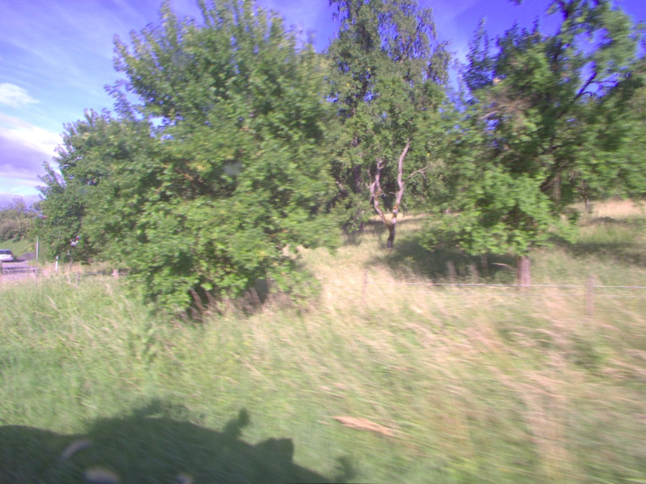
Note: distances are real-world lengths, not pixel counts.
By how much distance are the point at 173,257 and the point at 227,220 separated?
99 centimetres

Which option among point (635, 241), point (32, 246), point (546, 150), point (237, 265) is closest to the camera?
point (237, 265)

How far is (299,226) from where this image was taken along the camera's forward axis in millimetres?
6625

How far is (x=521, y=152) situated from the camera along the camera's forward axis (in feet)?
33.5

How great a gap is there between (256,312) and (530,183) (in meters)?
7.10

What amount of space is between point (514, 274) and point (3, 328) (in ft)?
41.1

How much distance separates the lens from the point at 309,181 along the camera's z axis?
6.94 m

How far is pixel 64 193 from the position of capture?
17269 mm

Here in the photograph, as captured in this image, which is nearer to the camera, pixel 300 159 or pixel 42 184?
pixel 300 159

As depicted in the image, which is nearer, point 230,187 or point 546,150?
point 230,187

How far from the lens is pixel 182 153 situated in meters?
6.56

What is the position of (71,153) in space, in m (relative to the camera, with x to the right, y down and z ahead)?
(-11.76, -4.00, 18.80)

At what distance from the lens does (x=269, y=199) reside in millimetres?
7787

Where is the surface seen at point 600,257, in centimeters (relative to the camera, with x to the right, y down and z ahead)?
(952, 51, 1346)

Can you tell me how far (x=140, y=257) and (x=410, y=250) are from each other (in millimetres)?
13799

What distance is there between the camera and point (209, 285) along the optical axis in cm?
775

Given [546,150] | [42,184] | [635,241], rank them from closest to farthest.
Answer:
[546,150], [635,241], [42,184]

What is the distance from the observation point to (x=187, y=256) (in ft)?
20.7

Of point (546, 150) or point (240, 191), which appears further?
point (546, 150)

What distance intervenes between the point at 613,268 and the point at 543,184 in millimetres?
3666

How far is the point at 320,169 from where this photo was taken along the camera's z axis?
7077 millimetres

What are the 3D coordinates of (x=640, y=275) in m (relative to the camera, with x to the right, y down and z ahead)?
(8.27, 0.84, 10.20)

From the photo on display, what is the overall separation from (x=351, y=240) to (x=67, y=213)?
15153mm
